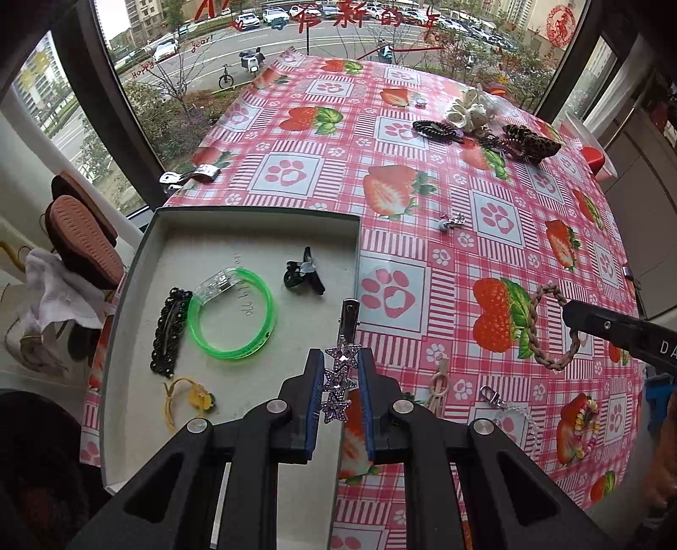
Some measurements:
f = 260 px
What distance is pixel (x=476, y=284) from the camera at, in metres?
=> Roughly 0.237 m
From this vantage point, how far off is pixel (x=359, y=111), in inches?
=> Roughly 13.2 in
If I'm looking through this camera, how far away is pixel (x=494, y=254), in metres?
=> Roughly 0.251 m
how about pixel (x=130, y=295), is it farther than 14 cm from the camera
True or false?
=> True
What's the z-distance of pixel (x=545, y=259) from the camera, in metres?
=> Roughly 0.255 m
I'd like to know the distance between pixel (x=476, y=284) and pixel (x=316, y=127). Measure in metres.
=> Roughly 0.287 m
